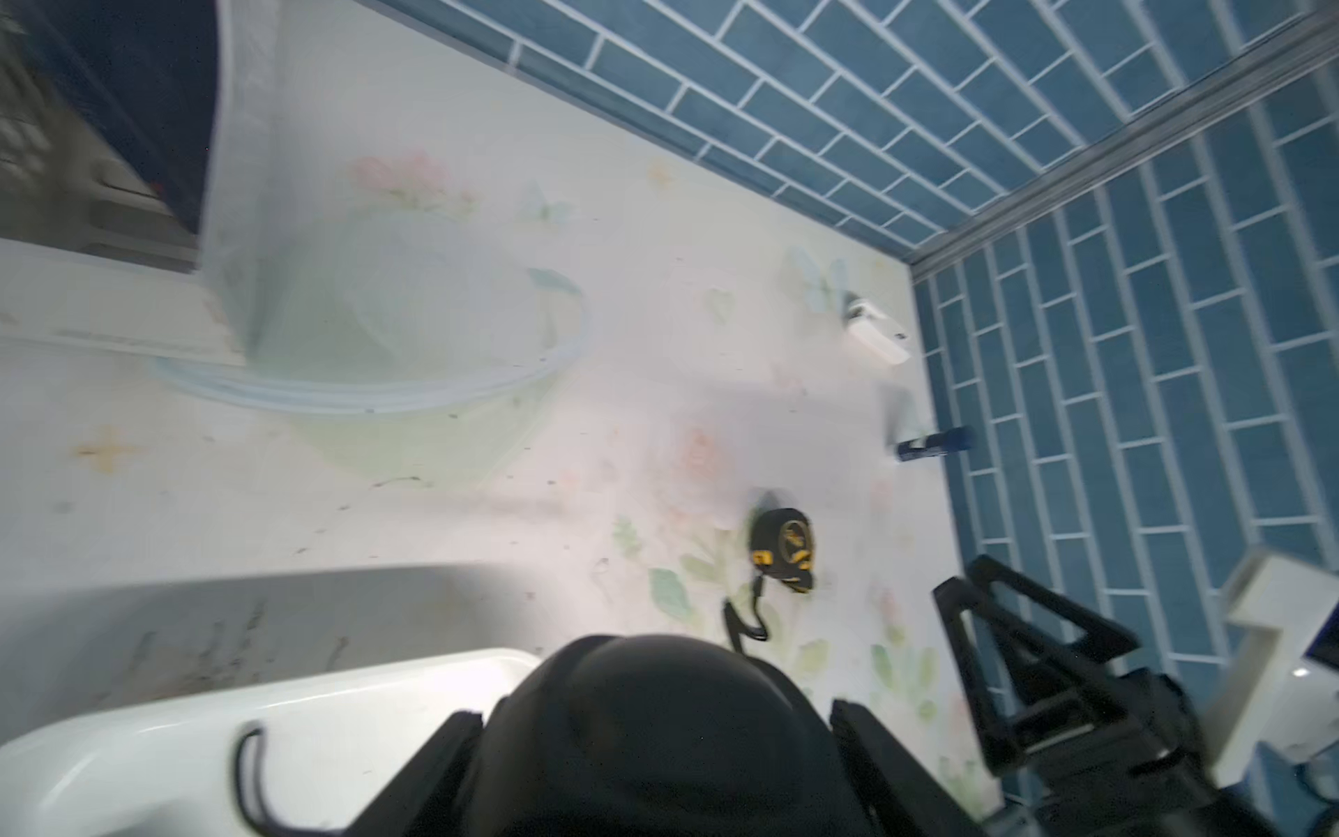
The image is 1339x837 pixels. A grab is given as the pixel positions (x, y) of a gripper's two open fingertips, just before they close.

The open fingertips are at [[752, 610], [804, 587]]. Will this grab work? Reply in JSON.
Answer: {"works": false, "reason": "slips"}

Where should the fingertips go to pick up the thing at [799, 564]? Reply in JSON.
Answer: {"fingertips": [[759, 496], [766, 594]]}

